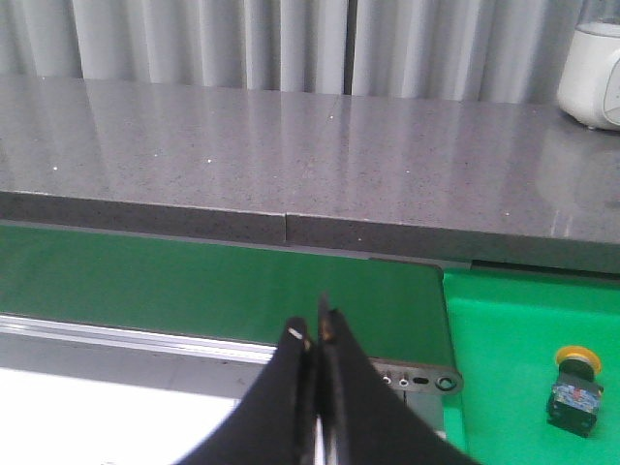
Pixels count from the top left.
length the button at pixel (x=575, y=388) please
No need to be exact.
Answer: Estimated 8 cm.
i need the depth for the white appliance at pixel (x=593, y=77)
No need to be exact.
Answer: 86 cm, roughly.
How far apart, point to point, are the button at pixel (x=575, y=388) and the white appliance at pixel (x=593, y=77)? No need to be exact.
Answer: ~66 cm
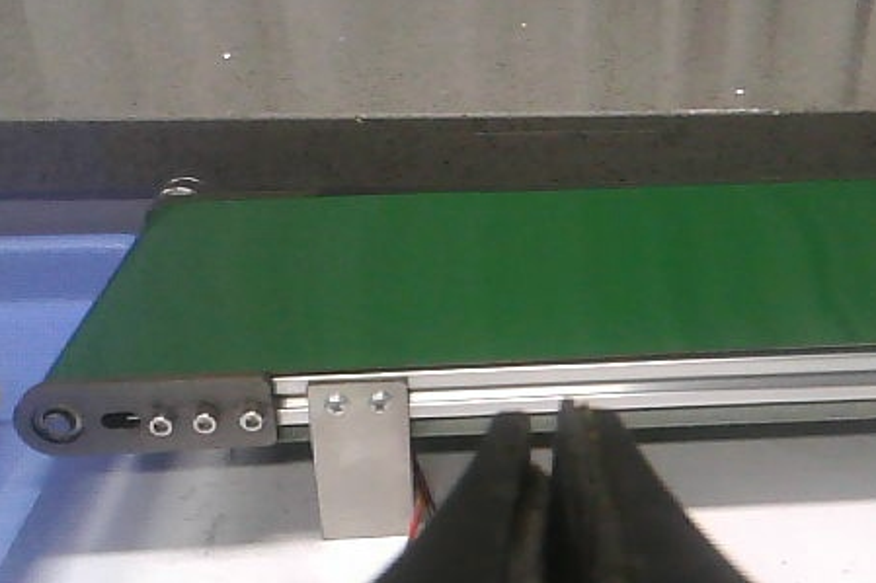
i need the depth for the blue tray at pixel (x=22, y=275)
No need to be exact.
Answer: 49 cm, roughly.
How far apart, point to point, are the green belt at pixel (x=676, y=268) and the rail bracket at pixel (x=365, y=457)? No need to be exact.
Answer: ~15 cm
